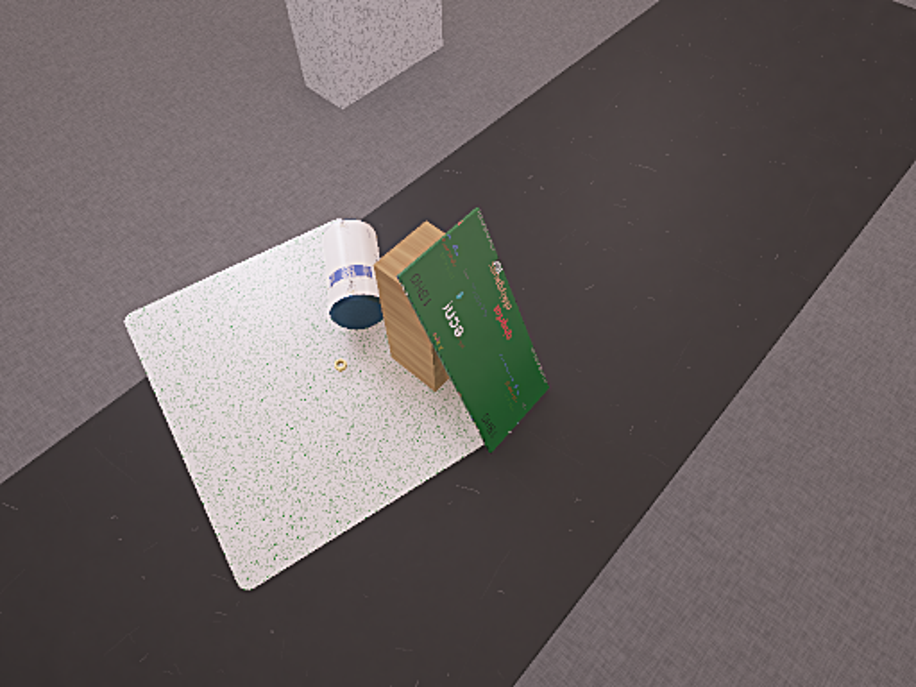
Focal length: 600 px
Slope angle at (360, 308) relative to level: 89 deg
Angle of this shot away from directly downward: 32 deg
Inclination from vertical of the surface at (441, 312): 28 deg
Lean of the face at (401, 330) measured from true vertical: 0 deg
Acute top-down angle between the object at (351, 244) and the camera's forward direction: 11 deg
